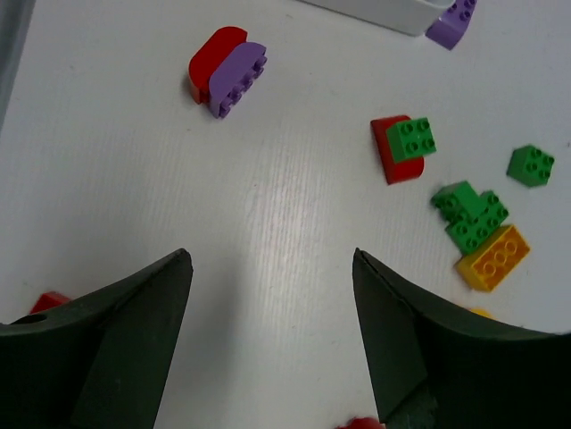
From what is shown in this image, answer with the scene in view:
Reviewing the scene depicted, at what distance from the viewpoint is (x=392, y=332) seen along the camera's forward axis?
0.093 metres

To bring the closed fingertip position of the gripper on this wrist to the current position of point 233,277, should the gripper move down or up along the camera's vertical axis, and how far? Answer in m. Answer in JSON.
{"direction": "down", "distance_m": 0.031}

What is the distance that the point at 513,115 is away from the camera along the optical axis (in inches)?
14.47

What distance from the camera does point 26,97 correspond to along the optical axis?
0.267 meters

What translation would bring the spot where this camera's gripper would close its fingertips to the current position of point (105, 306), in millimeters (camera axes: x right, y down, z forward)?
(-39, 5, -63)

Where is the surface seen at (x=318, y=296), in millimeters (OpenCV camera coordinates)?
(28, 66, 302)

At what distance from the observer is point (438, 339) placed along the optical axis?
0.065 metres

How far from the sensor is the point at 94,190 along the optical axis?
0.889 feet

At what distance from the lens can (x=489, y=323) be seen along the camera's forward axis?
7.7 cm

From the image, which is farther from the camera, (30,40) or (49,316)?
(30,40)

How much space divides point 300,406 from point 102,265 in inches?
7.69

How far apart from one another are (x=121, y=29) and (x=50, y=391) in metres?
0.309

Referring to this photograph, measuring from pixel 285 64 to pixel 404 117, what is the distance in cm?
12.0

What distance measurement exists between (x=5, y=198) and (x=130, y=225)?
90mm

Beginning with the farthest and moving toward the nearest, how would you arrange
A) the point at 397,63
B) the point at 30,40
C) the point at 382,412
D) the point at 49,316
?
the point at 397,63 → the point at 30,40 → the point at 382,412 → the point at 49,316

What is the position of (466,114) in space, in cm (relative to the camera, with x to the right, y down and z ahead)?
(18.4, -10.7, 35.4)

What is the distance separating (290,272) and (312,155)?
10.5cm

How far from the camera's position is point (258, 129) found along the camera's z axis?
305 millimetres

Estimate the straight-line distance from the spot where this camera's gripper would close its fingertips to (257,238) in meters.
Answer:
0.147

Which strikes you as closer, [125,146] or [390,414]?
[390,414]

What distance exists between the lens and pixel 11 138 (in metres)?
0.262

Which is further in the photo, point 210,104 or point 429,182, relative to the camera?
point 429,182

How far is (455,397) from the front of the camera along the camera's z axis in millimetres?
62

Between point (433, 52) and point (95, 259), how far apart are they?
369 mm

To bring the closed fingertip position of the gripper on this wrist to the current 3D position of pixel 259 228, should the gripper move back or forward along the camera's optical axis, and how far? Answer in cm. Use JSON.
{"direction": "forward", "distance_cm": 14.7}

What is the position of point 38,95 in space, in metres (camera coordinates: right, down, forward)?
(-0.193, -0.097, 0.269)

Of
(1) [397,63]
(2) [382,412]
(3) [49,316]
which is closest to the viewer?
(3) [49,316]
